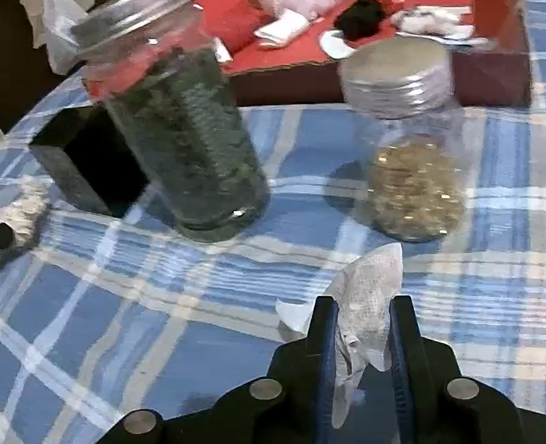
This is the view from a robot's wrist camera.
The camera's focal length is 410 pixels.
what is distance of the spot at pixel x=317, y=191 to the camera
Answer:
About 214 mm
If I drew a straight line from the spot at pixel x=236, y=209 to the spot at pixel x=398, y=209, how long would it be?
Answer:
About 82 mm
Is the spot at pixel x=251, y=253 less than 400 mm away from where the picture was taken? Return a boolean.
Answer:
True
